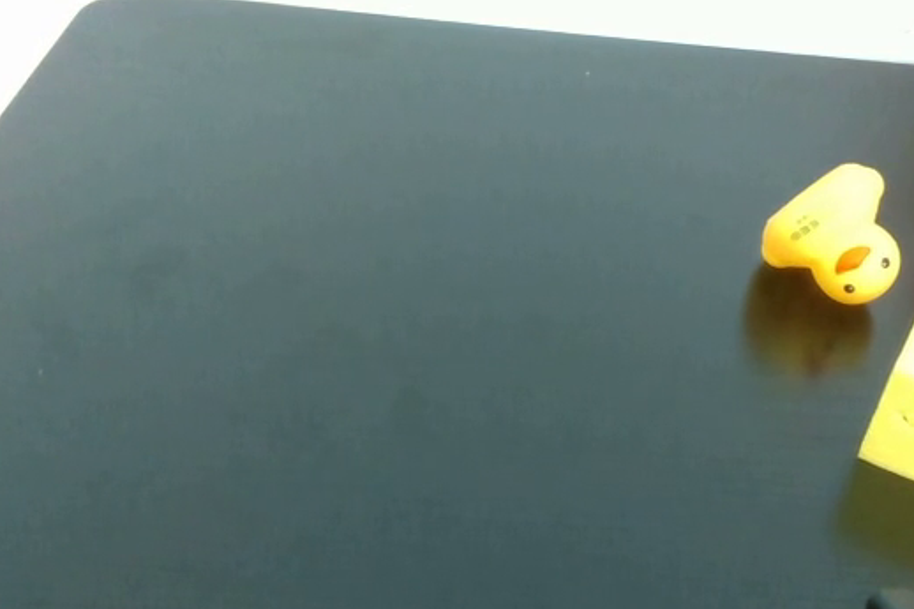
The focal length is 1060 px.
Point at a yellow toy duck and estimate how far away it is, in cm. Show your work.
Position in the image: (826, 233)
Endpoints: (815, 279), (874, 171)
Apparent span = √((874 − 815)² + (279 − 171)²) = 123 px
Real span ≈ 4.5 cm
Distance from the camera = focal length × real span / apparent span = 1060 × 4.5 / 123 = 38.8 cm
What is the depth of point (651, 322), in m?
0.39
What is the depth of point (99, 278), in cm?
37.3
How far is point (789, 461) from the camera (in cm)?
33.5
